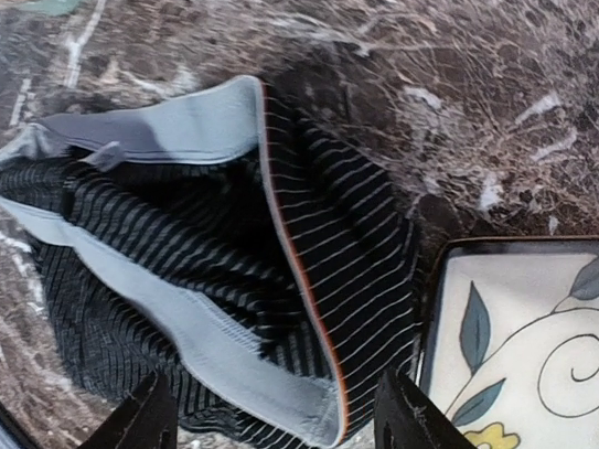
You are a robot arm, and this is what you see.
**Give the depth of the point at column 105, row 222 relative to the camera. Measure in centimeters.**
about 15.1 centimeters

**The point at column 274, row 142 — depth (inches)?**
about 4.5 inches

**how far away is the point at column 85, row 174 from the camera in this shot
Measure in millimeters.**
about 143 millimeters

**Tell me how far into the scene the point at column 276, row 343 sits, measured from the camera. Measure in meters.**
about 0.127 meters

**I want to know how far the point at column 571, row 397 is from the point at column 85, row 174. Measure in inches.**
about 9.3 inches

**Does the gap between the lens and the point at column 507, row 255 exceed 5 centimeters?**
yes

